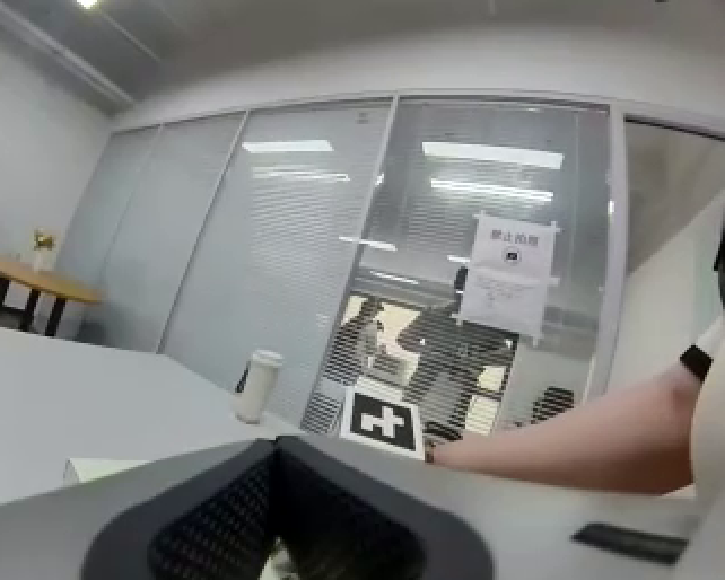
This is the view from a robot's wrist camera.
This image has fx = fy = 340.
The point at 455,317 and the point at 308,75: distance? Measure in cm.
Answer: Best guess: 182 centimeters.
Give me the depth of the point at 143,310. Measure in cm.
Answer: 192 centimeters or so.
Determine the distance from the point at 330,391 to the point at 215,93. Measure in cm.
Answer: Roughly 246 centimeters.
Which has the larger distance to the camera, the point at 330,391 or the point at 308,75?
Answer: Probably the point at 308,75.
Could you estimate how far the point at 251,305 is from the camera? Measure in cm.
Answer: The depth is 171 centimeters.
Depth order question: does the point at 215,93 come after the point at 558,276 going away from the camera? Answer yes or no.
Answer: Yes
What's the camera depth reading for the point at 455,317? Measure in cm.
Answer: About 142 centimeters.
